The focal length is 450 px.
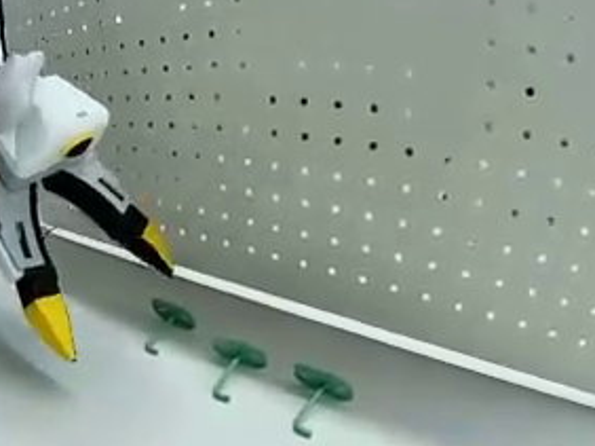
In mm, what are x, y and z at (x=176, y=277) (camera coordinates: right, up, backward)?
(-121, -55, -436)

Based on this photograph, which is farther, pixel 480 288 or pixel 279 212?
pixel 279 212

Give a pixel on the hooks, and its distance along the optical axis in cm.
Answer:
[233,362], 31.2 cm

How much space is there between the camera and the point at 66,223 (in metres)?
0.51

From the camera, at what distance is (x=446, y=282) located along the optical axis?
31.2 cm

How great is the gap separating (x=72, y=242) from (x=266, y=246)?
11.27 inches

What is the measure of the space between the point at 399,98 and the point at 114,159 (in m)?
0.29

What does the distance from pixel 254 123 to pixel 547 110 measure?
0.704ft

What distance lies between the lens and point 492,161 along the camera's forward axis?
26.9 centimetres

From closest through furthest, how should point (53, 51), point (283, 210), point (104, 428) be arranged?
point (104, 428), point (283, 210), point (53, 51)

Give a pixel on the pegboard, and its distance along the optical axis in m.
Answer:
(433, 134), 0.282 m

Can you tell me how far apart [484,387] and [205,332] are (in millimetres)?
229

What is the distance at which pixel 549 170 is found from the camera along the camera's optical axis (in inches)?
9.91

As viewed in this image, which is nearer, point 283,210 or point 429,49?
point 429,49

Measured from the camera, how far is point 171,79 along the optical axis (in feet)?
1.17

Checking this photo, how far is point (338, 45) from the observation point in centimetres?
28.8

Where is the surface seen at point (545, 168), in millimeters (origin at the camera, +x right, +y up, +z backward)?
(160, 38, -253)

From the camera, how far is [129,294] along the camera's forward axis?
40.2 centimetres

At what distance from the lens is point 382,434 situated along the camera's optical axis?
0.856 ft
